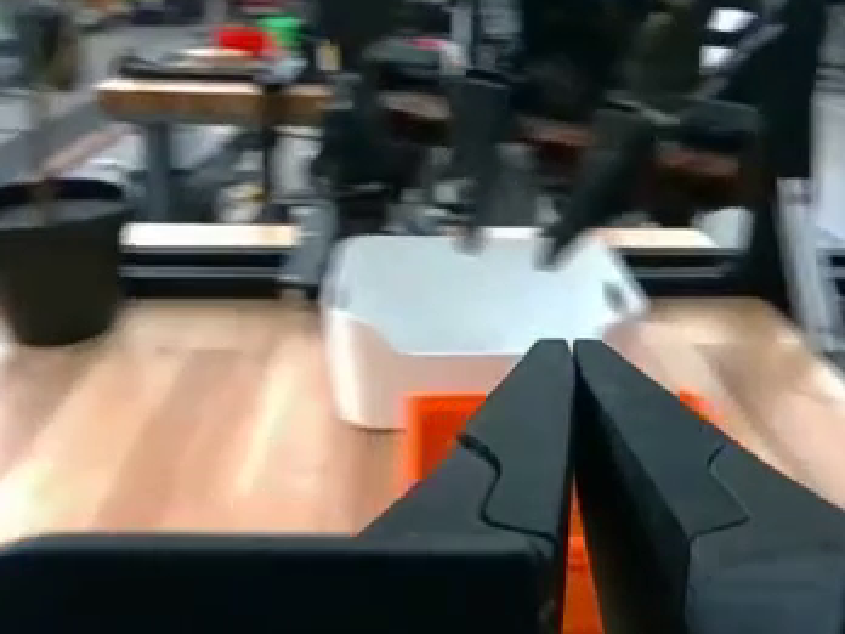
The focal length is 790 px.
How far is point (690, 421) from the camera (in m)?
0.078
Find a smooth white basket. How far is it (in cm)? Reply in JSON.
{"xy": [438, 309], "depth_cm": 57.1}
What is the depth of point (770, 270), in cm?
69.8
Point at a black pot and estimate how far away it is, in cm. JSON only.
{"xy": [49, 256], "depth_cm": 54.0}
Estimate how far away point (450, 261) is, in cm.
57.4
